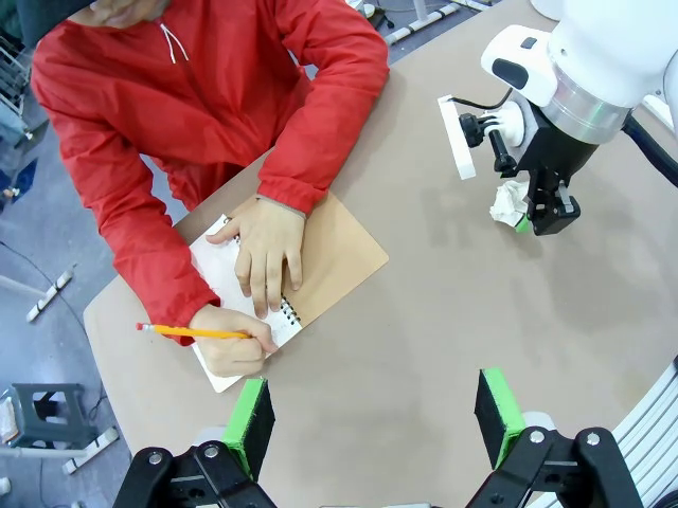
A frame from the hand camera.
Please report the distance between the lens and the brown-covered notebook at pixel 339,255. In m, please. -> I'd estimate 0.479 m.
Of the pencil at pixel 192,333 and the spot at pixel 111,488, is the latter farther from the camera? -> yes
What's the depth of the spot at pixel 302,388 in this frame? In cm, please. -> Looks like 43.7 cm.
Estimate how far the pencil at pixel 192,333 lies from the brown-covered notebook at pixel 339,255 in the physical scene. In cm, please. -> That's roughly 20.2 cm.
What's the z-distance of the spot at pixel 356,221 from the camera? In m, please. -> Estimated at 0.488 m.
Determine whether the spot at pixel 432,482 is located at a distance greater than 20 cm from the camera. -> yes
